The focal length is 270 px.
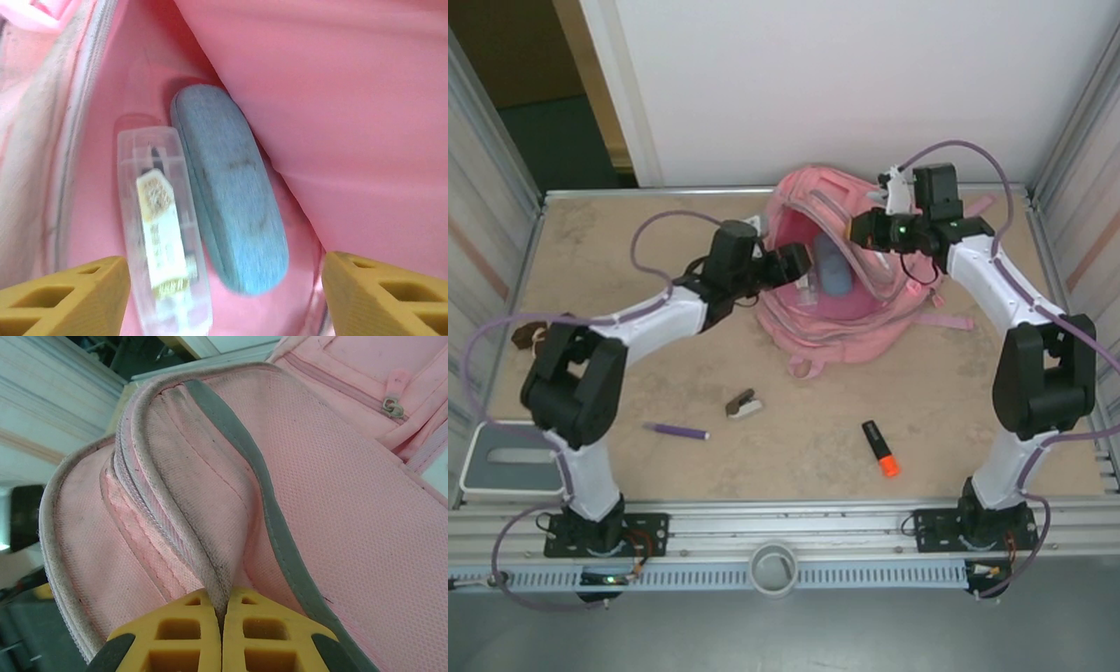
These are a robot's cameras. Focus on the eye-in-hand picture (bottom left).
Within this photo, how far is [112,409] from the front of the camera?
69.6cm

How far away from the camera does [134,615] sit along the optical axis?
94 millimetres

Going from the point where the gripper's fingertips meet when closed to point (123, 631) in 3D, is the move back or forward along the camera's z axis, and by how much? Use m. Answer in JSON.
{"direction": "back", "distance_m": 0.029}

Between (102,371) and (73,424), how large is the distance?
0.147m

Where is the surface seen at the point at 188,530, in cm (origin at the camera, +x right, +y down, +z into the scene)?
(-1.2, 0.8, 8.4)

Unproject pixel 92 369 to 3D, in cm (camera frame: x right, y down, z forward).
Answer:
(-31.3, -31.5, 63.5)

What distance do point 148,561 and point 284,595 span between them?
2.35 inches

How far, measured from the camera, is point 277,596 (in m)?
0.118

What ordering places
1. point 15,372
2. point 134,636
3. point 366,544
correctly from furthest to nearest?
point 15,372, point 366,544, point 134,636

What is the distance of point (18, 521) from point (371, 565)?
0.662 feet

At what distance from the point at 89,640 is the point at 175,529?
4.6 cm

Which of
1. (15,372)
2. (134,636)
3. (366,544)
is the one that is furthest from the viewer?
(15,372)

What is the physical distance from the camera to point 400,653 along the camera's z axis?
12.7 cm

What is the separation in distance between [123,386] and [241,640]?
30.51 inches

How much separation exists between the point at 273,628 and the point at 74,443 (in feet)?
2.326

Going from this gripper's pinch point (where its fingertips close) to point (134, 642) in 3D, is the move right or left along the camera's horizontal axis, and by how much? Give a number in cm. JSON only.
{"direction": "left", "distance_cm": 2.1}

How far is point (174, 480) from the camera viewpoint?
0.096m

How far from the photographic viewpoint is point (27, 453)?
586 mm

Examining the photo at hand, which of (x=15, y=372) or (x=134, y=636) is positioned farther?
(x=15, y=372)

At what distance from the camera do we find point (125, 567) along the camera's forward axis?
10.2 centimetres

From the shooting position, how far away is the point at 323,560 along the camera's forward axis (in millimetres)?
139

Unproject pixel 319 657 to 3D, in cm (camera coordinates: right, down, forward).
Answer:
(1.9, 3.2, 5.5)

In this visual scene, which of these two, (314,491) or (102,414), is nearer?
(314,491)

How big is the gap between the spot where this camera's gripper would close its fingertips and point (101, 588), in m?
0.046

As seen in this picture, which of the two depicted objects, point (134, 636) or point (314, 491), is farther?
point (314, 491)

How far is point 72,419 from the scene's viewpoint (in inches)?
24.92

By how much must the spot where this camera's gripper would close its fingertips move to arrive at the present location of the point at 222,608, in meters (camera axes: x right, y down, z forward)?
(-0.002, -0.006, -0.017)
